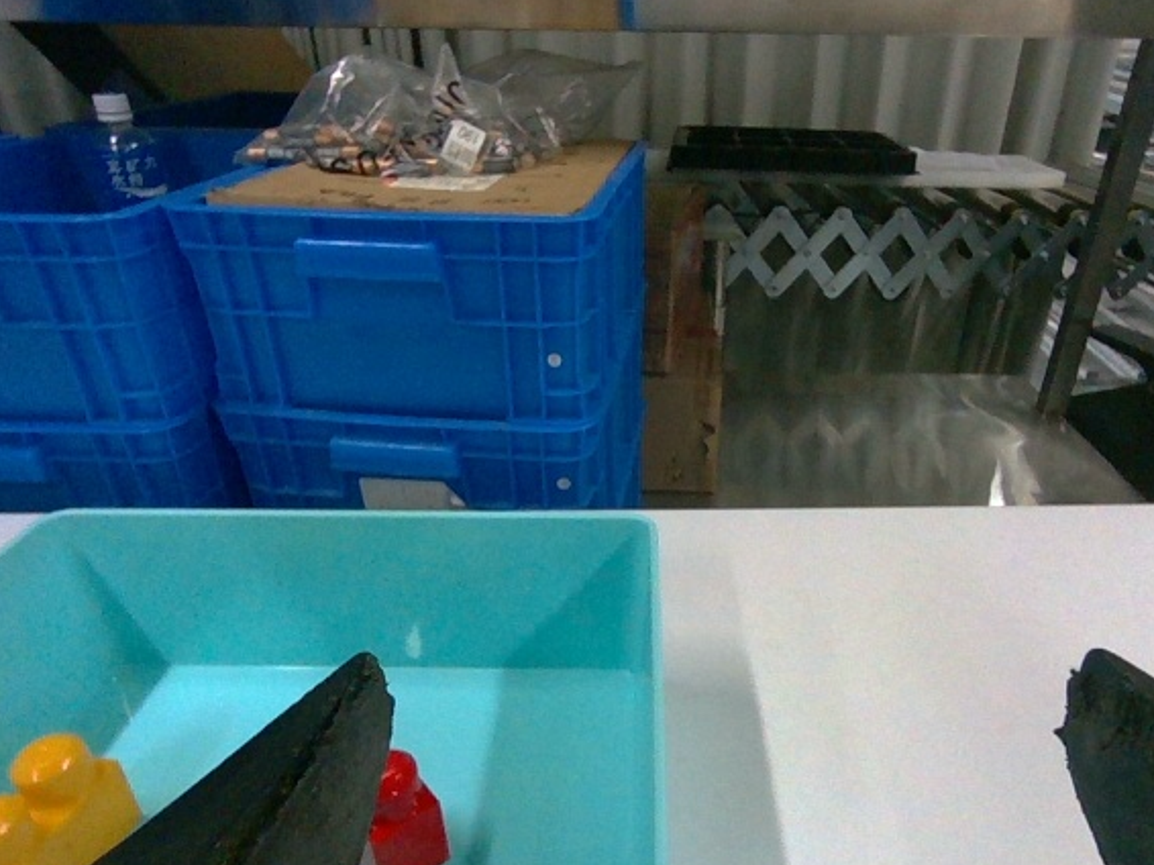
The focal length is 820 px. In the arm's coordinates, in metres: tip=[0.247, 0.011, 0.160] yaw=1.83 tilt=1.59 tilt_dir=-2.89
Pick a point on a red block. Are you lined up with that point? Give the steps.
Red block: pixel (408, 829)
Where the gripper would land if lowered straight down: below the image
Offset right in the image ≈ -0.106 m
Offset up in the image ≈ 0.146 m
Image right, in the arm's axes = (cos(yaw), sin(yaw)) = (cos(1.83), sin(1.83)) = (-0.256, 0.967)
Image up, in the arm's axes = (-sin(yaw), cos(yaw)) = (-0.967, -0.256)
Move = offset right × image right + offset up × image up = -0.106 × (-0.256, 0.967) + 0.146 × (-0.967, -0.256) = (-0.114, -0.140) m
Target = tip + move = (0.247, 0.011) + (-0.114, -0.140) = (0.133, -0.129) m
Length of the move = √((-0.114)² + (-0.140)²) = 0.181 m
Lined up (within 0.02 m)? 0.181 ≥ 0.02, so no
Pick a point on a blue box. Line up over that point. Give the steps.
Blue box: pixel (590, 586)
Where the gripper would land if lowered straight down: below the image
Offset right in the image ≈ -0.041 m
Offset up in the image ≈ 0.280 m
Image right, in the arm's axes = (cos(yaw), sin(yaw)) = (cos(1.83), sin(1.83)) = (-0.256, 0.967)
Image up, in the arm's axes = (-sin(yaw), cos(yaw)) = (-0.967, -0.256)
Move = offset right × image right + offset up × image up = -0.041 × (-0.256, 0.967) + 0.280 × (-0.967, -0.256) = (-0.260, -0.111) m
Target = tip + move = (0.247, 0.011) + (-0.260, -0.111) = (-0.013, -0.100) m
Length of the move = √((-0.260)² + (-0.111)²) = 0.283 m
Already lined up (within 0.02 m)? 0.283 ≥ 0.02, so no
